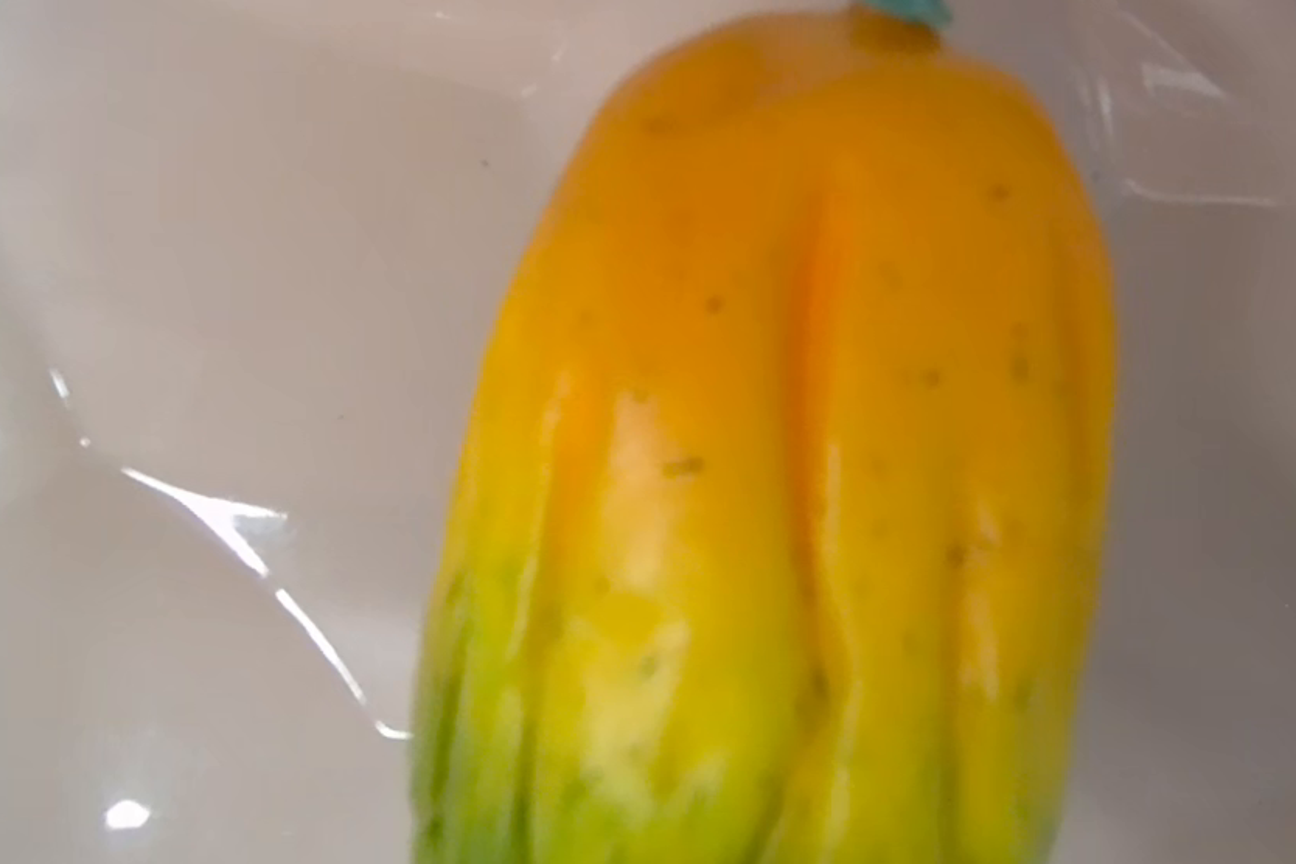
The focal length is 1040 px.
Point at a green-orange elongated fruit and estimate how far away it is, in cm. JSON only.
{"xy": [776, 516], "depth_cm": 6.2}
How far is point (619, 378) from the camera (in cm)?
6.4
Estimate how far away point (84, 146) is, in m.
0.109
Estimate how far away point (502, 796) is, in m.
0.067
